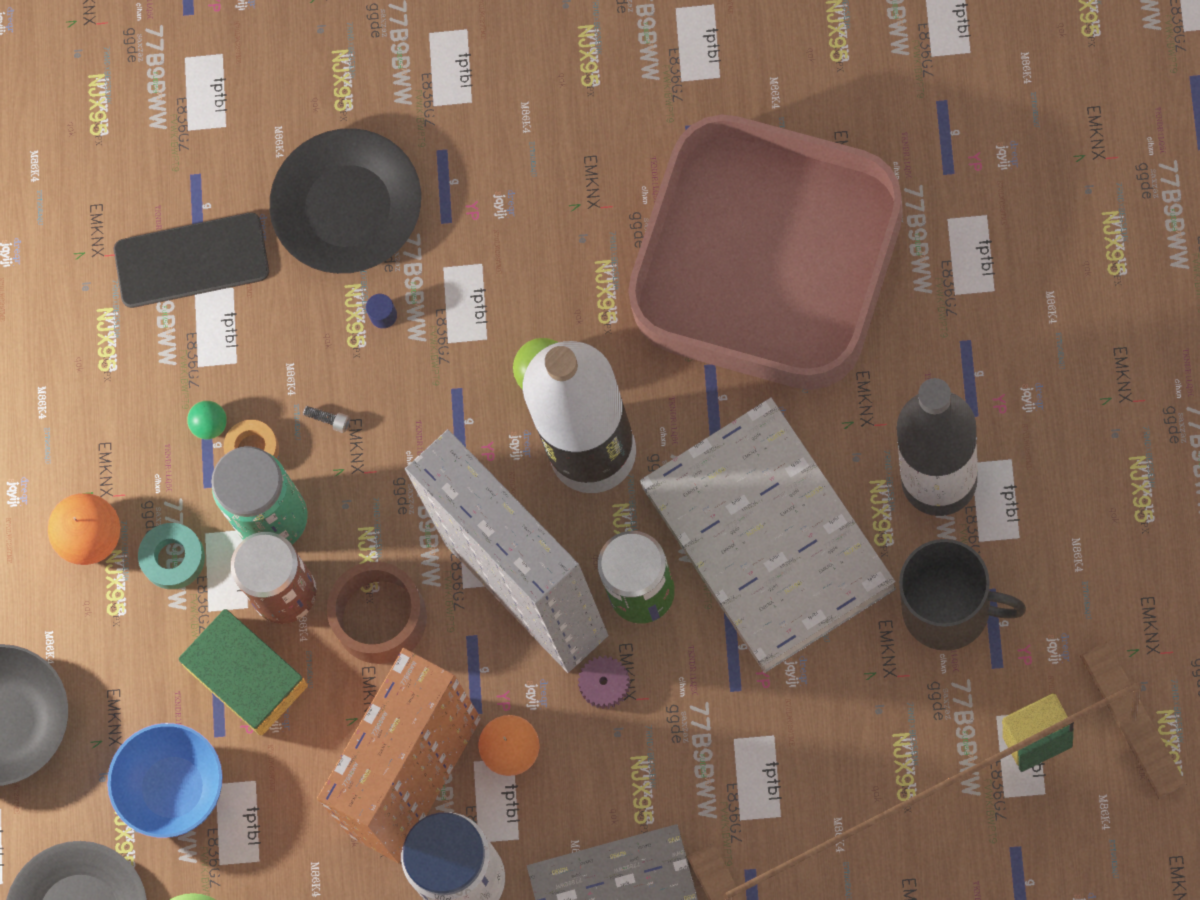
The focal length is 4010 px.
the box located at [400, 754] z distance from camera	3.77 metres
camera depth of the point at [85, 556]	4.02 metres
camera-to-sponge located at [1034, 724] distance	3.81 metres
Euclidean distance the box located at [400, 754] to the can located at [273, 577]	0.25 metres
